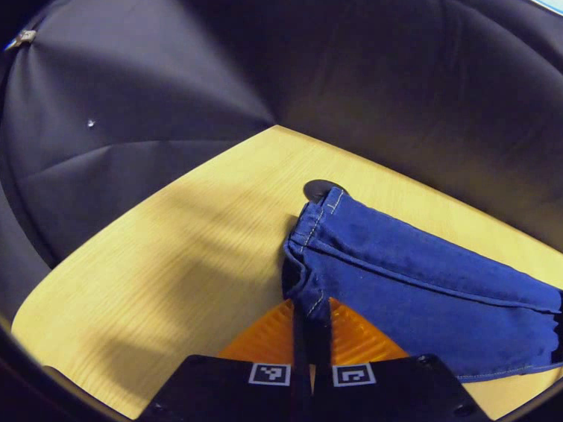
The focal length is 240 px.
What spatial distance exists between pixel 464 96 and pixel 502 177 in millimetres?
143

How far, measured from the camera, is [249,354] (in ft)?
0.263

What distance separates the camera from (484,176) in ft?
0.750

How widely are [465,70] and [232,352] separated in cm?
30.9

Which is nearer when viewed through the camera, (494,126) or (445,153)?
(494,126)

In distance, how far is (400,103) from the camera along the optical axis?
0.217 meters

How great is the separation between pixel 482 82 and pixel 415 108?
9.0cm

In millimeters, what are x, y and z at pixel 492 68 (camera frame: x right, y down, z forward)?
(205, -160, 123)

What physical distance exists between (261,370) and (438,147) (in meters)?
0.303

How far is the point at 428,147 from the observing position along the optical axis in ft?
0.803

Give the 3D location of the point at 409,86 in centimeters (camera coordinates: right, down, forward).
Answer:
(13.3, -15.0, 19.5)

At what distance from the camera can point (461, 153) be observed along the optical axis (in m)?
0.225

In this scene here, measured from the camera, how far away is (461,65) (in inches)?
5.59

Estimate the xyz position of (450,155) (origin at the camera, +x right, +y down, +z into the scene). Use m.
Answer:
(0.209, -0.076, 0.235)

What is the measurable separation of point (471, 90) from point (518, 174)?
0.489 ft

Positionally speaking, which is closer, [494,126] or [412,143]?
[494,126]

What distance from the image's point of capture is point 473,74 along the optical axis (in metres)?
0.143

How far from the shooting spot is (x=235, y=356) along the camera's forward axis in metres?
0.078

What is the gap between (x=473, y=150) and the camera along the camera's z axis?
0.692 feet

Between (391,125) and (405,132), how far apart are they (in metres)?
0.019
